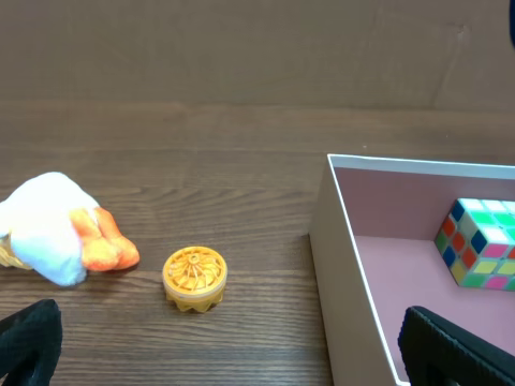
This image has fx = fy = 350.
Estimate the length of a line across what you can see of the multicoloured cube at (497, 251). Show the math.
Real span ≈ 7.8 cm
Opposite edges: (494, 289), (502, 200)
Span in pixels = √((502 - 494)² + (289 - 200)²) = 89 px
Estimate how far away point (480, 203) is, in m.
0.307
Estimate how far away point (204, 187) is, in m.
0.408
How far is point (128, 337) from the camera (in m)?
0.254
